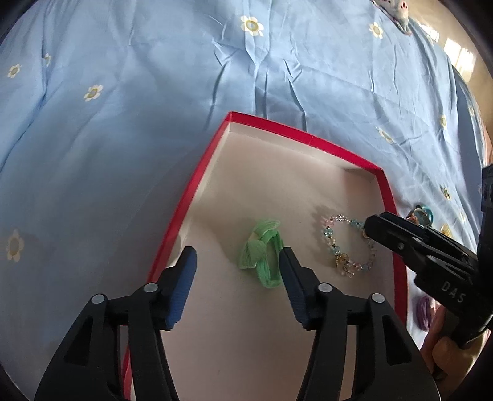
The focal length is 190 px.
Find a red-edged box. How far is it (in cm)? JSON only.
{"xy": [238, 344], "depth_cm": 10.2}
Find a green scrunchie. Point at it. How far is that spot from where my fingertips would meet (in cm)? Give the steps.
Where the fingertips would meet: at (237, 252), depth ≈ 13.1 cm
Green scrunchie: at (254, 252), depth ≈ 12.8 cm
Ahead = object depth - fingertip depth = 12.8 - 13.1 = -0.3 cm
Right of the fingertips ≈ 1.2 cm
Down from the fingertips ≈ -0.1 cm
Straight-line distance = √(ahead² + right² + down²) = √((-0.3)² + 1.2² + (-0.1)²) = 1.2 cm
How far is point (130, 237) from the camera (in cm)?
13.7
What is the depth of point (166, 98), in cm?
25.5
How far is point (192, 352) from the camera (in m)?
0.095
